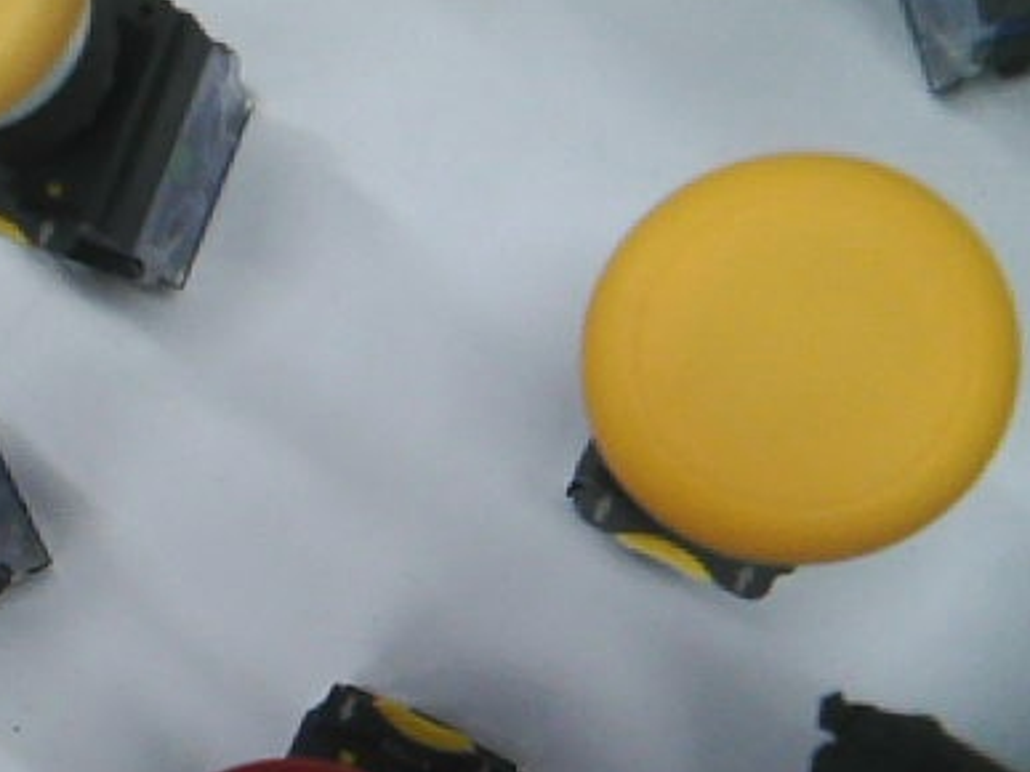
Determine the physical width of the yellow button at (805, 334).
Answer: Maybe 3.8 centimetres.
